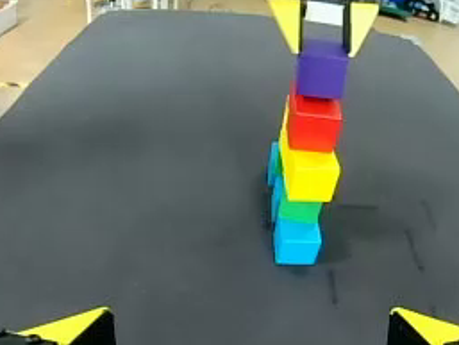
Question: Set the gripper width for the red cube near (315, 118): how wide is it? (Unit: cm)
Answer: The red cube near (315, 118) measures 3.5 centimetres across.

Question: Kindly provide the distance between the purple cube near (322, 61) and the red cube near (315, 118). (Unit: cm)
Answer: distance from the purple cube near (322, 61) to the red cube near (315, 118) is roughly 3.7 centimetres

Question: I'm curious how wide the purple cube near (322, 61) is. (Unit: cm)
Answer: The purple cube near (322, 61) is roughly 3.2 centimetres across.

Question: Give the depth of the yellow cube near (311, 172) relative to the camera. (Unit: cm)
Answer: The depth of the yellow cube near (311, 172) is 24.7 centimetres.

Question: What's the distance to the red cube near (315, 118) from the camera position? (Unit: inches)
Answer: From the viewpoint of this photo, the red cube near (315, 118) is 9.4 inches away.

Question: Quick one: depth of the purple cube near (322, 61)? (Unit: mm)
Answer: The range from the camera to the purple cube near (322, 61) is 222 millimetres.

